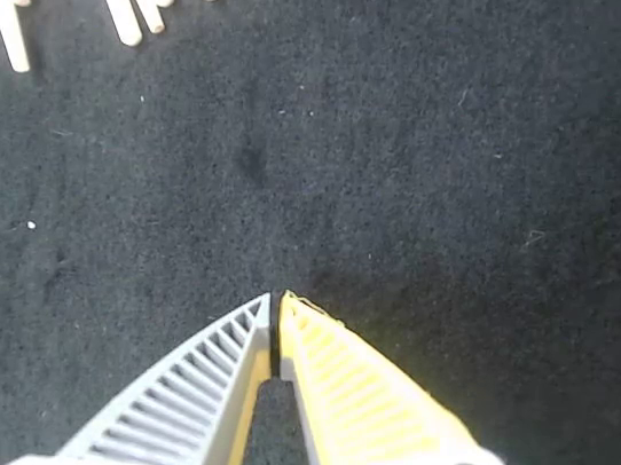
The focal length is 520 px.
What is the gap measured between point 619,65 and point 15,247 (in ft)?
0.605

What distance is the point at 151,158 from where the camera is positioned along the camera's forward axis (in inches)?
6.15

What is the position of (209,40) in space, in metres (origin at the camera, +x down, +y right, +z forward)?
(-0.058, -0.031, 0.158)

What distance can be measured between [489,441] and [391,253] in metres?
0.057

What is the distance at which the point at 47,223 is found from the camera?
161 mm

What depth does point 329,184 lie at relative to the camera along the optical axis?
15.2cm

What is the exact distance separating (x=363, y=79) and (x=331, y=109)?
0.041ft

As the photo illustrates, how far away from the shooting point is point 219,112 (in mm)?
156

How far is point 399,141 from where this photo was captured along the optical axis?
150 millimetres

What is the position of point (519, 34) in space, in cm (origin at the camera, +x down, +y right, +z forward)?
(-5.5, 5.8, 14.7)

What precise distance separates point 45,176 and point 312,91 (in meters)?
0.087

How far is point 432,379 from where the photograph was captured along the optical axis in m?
0.146

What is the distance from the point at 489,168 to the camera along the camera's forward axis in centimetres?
14.7

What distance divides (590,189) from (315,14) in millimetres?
92

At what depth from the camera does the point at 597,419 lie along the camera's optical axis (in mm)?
141

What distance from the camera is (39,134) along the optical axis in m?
0.162

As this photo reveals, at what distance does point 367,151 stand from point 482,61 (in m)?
0.041

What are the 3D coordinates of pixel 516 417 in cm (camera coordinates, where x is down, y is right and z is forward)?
(5.0, 5.6, 14.3)
